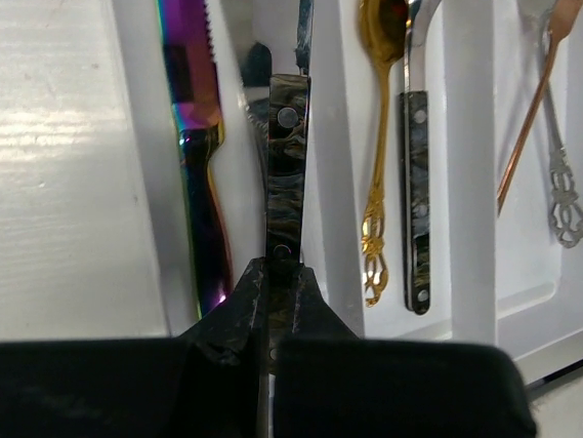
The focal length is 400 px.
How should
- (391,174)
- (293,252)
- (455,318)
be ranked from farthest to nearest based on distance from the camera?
(455,318)
(391,174)
(293,252)

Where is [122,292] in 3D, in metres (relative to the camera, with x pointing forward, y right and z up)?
(0.160, -0.067, -0.029)

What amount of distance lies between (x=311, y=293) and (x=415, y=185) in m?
0.112

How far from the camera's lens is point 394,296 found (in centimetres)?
21.5

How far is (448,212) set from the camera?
0.732 feet

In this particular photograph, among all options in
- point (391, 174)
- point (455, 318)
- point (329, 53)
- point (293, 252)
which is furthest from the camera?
point (455, 318)

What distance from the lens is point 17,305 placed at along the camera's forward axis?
0.486ft

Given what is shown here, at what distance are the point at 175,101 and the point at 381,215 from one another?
0.102 m

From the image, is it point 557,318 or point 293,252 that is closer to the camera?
point 293,252

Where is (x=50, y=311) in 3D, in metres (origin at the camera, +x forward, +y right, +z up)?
(0.152, -0.091, -0.035)

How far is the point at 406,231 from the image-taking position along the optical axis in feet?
0.684

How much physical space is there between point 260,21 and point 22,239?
12.4cm

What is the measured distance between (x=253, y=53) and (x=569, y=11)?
177 millimetres

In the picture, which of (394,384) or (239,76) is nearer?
(394,384)

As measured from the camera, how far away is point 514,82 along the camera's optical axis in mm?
230

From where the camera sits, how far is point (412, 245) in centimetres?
20.6

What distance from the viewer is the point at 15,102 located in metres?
0.140

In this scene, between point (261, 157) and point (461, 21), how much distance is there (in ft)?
0.416

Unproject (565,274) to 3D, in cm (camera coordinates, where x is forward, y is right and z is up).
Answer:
(26.7, 18.7, -3.8)

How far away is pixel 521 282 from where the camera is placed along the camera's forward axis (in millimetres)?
256

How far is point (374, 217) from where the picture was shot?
18.7 cm

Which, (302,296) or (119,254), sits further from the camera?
(119,254)

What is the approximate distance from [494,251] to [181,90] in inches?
6.48
